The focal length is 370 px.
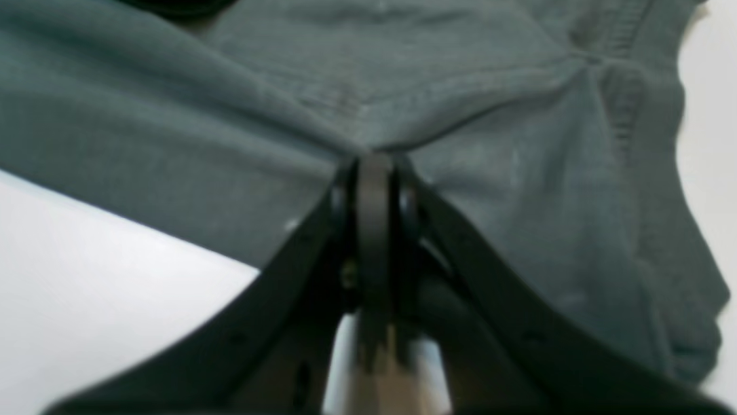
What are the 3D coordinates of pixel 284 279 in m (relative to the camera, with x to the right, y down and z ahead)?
(-0.016, 0.013, 0.070)

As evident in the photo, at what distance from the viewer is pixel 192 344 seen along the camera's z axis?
0.056 meters

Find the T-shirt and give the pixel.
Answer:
[149, 120]

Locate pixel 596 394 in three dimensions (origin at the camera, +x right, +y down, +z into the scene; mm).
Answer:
(29, 24, 46)

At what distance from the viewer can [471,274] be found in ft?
0.229

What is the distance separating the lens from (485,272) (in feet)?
0.230

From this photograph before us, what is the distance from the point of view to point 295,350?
65 mm

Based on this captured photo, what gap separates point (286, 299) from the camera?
0.214ft

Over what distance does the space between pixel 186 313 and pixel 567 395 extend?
12.1 centimetres

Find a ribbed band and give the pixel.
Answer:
(631, 92)

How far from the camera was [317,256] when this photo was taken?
0.077m

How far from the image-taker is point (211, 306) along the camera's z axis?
0.130 meters

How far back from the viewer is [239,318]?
2.39 inches
